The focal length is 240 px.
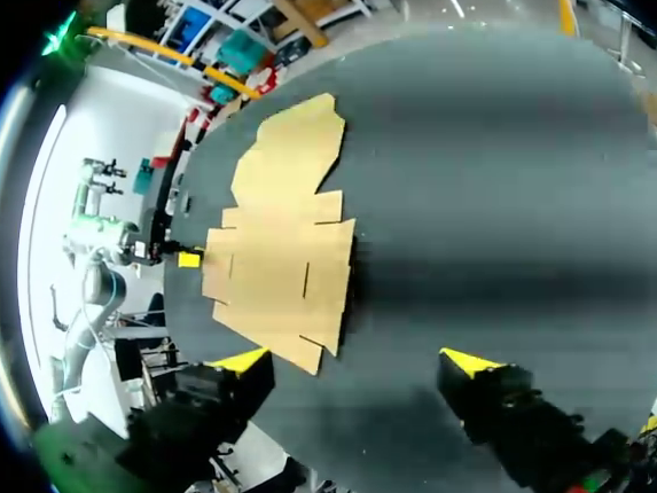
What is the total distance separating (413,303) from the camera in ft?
0.690

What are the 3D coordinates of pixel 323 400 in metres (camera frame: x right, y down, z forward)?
(-0.010, 0.189, 0.253)

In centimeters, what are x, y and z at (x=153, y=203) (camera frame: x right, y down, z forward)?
(-112.8, -28.9, 121.9)

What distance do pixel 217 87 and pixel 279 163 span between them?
2.726 meters

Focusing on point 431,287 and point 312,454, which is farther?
point 312,454

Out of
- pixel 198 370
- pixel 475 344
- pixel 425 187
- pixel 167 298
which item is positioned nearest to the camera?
pixel 198 370

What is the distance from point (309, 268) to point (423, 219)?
148mm

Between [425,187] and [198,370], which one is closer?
[198,370]

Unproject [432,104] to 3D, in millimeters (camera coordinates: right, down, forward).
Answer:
(116, -168, 226)

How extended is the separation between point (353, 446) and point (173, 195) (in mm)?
2675

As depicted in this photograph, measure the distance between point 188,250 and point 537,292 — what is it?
57.2 centimetres

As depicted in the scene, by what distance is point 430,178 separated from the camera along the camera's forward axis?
0.218m

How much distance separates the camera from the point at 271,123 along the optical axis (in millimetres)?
421

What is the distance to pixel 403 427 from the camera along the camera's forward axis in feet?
0.620

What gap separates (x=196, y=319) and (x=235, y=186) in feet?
1.070

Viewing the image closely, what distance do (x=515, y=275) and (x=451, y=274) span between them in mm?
60

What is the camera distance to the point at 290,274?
1.026 ft

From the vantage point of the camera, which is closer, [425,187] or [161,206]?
[425,187]

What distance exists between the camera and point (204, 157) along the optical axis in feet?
2.118

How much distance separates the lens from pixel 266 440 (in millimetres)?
1440

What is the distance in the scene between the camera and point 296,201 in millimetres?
328

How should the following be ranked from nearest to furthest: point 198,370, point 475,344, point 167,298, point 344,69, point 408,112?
point 198,370 → point 475,344 → point 408,112 → point 344,69 → point 167,298

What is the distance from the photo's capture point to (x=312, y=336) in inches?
10.82
